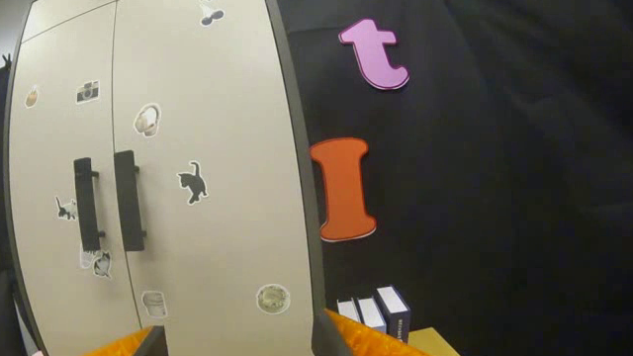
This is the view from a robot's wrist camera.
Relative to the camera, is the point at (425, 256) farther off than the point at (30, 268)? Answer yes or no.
yes
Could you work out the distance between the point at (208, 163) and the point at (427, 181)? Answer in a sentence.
Measured in 3D, the distance from the point at (208, 163) to the point at (427, 181) is 697 mm.
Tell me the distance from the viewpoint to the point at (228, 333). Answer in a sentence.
The distance from the camera to the point at (228, 333) is 363 mm.
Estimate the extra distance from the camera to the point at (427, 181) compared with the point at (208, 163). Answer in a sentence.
Along the optical axis, the point at (427, 181) is offset behind the point at (208, 163) by 518 mm.
